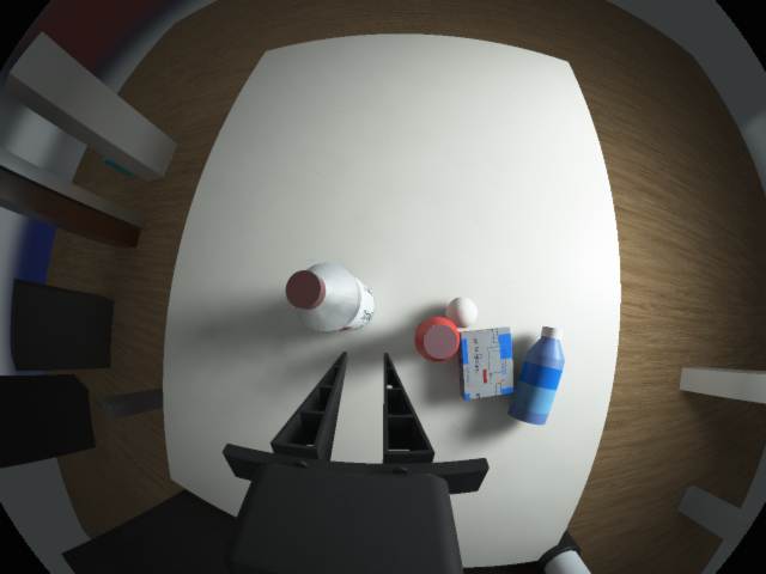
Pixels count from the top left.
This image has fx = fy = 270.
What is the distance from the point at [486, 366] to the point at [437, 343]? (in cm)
~12.1 centimeters
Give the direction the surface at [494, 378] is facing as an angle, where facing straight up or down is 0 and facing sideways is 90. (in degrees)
~0°
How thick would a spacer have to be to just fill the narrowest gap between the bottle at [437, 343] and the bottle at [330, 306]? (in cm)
~6.0 centimeters
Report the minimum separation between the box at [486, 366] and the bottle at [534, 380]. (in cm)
~0.6 centimeters
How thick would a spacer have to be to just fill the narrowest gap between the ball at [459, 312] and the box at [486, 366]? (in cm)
~0.5 centimeters
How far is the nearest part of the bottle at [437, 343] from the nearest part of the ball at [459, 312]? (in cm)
~0.5 centimeters
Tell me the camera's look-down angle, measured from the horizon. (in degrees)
~79°
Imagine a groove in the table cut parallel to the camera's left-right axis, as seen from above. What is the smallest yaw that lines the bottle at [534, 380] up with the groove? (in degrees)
~73°
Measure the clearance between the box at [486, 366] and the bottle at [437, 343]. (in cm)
~1.0 centimeters
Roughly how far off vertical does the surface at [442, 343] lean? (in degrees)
~90°
